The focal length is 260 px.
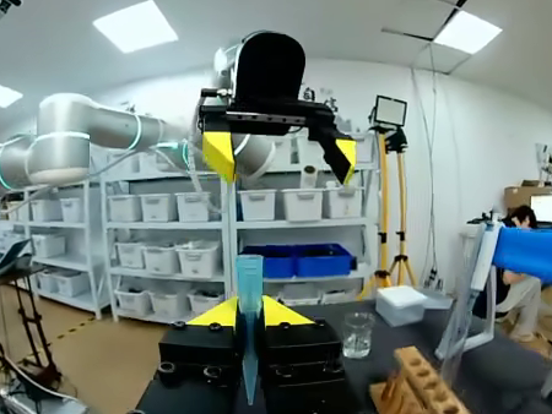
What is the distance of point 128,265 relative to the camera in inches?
79.77

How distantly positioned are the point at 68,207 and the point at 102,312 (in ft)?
3.744

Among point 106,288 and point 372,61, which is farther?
point 372,61

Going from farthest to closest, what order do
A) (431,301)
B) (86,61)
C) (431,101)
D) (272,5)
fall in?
(431,101), (86,61), (272,5), (431,301)

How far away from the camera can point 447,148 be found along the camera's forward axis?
239.3cm

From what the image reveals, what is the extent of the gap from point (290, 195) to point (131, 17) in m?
1.940

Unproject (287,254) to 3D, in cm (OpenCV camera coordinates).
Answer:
(10.3, 40.5, 220.8)

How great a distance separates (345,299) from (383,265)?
1.637ft

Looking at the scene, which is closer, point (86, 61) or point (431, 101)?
point (86, 61)

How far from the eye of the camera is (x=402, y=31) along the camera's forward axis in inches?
71.21

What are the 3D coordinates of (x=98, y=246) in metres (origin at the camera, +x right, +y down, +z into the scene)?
(-1.816, 0.421, 2.198)

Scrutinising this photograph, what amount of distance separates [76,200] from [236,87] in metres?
2.518

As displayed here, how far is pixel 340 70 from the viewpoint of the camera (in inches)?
96.24

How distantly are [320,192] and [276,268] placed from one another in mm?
637

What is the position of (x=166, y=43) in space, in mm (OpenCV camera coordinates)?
(-1016, -1582, 1959)

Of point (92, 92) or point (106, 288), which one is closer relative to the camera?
point (106, 288)

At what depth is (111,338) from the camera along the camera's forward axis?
5.329 ft

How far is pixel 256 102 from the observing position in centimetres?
23.8

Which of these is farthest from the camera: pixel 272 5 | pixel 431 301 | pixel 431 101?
pixel 431 101

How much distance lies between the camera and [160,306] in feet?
6.388

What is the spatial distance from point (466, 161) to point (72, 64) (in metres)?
4.543

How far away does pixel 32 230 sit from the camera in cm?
216.1

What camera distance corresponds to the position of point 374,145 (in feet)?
6.229
